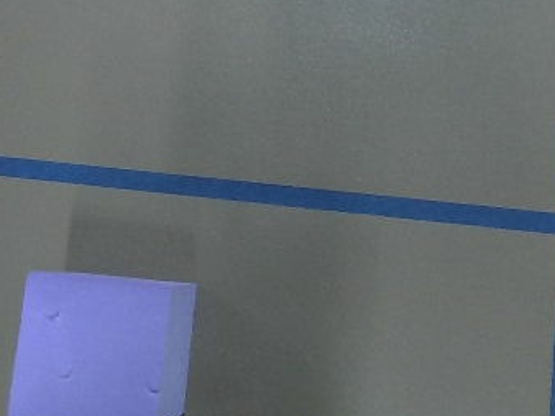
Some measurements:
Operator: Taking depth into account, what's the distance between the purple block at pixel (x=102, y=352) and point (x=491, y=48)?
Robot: 22.9cm
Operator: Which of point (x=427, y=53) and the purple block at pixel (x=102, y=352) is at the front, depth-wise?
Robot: the purple block at pixel (x=102, y=352)
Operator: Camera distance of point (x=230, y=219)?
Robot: 36.9cm
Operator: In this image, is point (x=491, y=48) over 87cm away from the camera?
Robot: nope
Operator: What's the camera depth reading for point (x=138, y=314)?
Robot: 30.8cm
